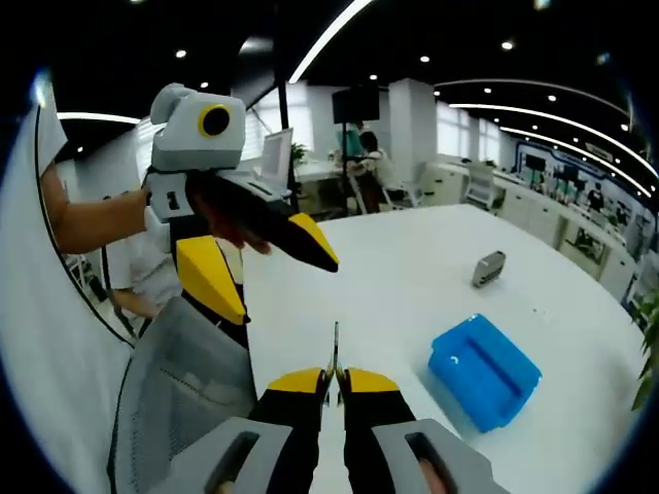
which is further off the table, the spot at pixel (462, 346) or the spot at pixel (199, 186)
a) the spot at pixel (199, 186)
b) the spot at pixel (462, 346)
a)
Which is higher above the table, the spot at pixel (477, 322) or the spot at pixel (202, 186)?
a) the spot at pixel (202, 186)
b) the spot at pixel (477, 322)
a)
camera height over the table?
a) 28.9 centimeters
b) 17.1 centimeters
a)
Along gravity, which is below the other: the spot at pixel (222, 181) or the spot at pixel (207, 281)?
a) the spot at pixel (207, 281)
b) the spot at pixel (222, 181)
a)
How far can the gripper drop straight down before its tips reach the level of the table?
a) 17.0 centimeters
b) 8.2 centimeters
a)
